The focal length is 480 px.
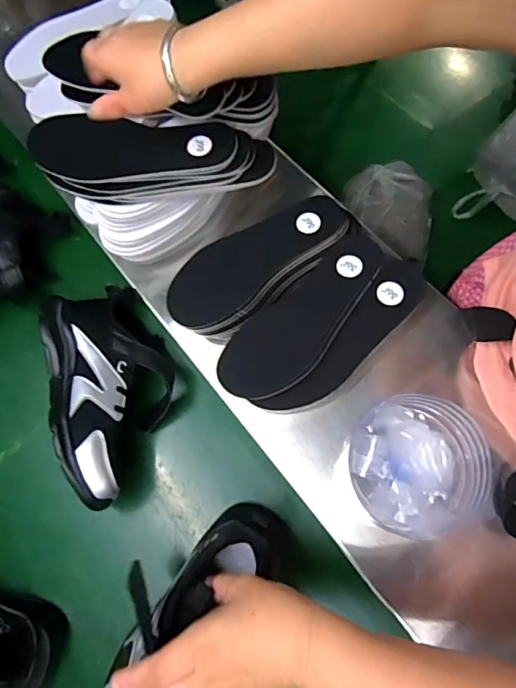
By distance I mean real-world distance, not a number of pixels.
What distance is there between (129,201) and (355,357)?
0.870 feet

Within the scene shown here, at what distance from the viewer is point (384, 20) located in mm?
290

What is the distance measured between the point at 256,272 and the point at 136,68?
203mm

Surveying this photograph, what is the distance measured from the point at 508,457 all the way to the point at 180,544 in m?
0.320

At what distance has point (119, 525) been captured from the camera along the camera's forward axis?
0.489 meters

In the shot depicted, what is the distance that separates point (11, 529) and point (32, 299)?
0.796 feet

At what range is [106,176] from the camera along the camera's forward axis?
439 mm

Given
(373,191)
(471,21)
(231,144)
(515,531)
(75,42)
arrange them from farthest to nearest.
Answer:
1. (373,191)
2. (75,42)
3. (231,144)
4. (515,531)
5. (471,21)

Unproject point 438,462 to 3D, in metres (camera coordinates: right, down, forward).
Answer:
(0.156, 0.100, 0.423)

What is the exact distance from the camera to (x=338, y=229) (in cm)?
46.2

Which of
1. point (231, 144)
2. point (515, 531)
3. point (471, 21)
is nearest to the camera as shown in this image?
point (471, 21)

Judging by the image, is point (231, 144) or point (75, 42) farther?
point (75, 42)

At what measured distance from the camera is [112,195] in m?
0.457

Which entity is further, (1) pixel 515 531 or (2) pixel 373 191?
(2) pixel 373 191

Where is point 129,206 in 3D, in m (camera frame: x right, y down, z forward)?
(-0.128, -0.139, 0.468)

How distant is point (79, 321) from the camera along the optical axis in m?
0.473

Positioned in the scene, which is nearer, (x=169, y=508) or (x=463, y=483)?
(x=463, y=483)

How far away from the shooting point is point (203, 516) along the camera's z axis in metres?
0.463

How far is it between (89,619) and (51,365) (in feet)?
0.758

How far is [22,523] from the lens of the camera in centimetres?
48.5

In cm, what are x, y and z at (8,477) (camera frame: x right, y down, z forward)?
(-25.4, 13.3, 49.9)

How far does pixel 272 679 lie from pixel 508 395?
276mm

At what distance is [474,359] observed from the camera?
444 mm
